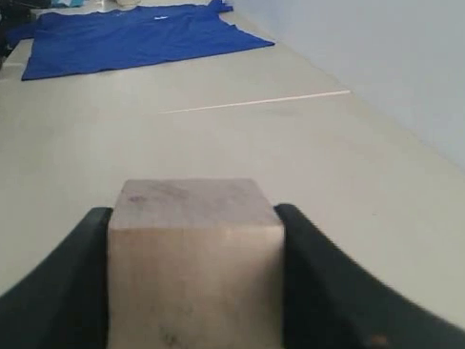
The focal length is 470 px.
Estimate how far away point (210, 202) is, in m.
0.12
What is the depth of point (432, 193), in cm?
51.0
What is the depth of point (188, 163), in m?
0.60
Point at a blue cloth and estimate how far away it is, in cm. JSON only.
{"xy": [145, 35], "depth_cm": 118.1}
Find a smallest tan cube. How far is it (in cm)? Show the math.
Location: (195, 245)
Edge pixels: (109, 268), (281, 268)
Span in pixels = 281 - 109 = 172 px
Physical span ≈ 3.7 cm
Depth = focal length * physical span / span in pixels = 470 * 3.7 / 172 = 10.1 cm
